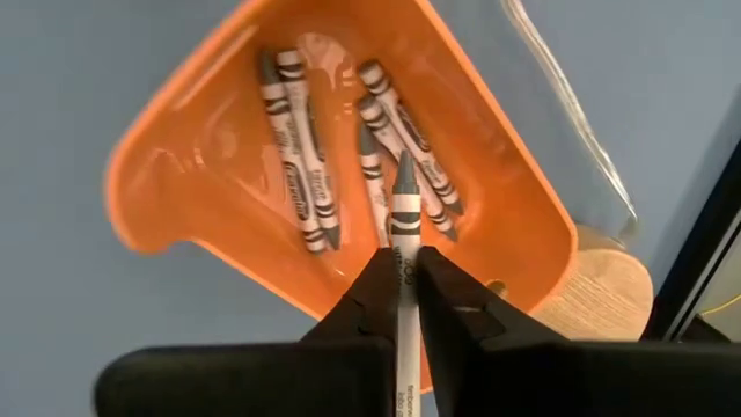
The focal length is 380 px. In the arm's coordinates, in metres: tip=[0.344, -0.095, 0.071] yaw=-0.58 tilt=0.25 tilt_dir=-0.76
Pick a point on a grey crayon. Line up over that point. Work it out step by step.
Grey crayon: pixel (404, 214)
Going straight down, the gripper lands at: (354, 187)
Offset right in the picture ≈ -0.002 m
Offset up in the picture ≈ 0.019 m (as if seen from straight overhead; perspective puts the point's pixel below the landing spot)
Picture right, in the arm's axes = (cos(yaw), sin(yaw)) = (cos(-0.58), sin(-0.58)) = (0.836, -0.548)
Picture up, in the arm's axes = (-sin(yaw), cos(yaw)) = (0.548, 0.836)
Move = offset right × picture right + offset up × picture up = -0.002 × (0.836, -0.548) + 0.019 × (0.548, 0.836) = (0.009, 0.017) m
New position = tip + move = (0.344, -0.095) + (0.009, 0.017) = (0.353, -0.078) m
Distance to move = √(0.009² + 0.017²) = 0.019 m
Lined up already (within 0.02 m)? 0.019 < 0.02, so yes
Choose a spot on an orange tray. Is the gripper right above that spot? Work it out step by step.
Orange tray: pixel (162, 198)
Going straight down, the gripper lands at: (354, 187)
Offset right in the picture ≈ -0.070 m
Offset up in the picture ≈ 0.016 m (as if seen from straight overhead; perspective puts the point's pixel below the landing spot)
Picture right, in the arm's axes = (cos(yaw), sin(yaw)) = (cos(-0.58), sin(-0.58)) = (0.836, -0.548)
Picture up, in the arm's axes = (-sin(yaw), cos(yaw)) = (0.548, 0.836)
Move = offset right × picture right + offset up × picture up = -0.070 × (0.836, -0.548) + 0.016 × (0.548, 0.836) = (-0.050, 0.052) m
New position = tip + move = (0.344, -0.095) + (-0.050, 0.052) = (0.294, -0.043) m
Distance to move = √((-0.050)² + 0.052²) = 0.072 m
Lined up (within 0.02 m)? 0.072 ≥ 0.02, so no
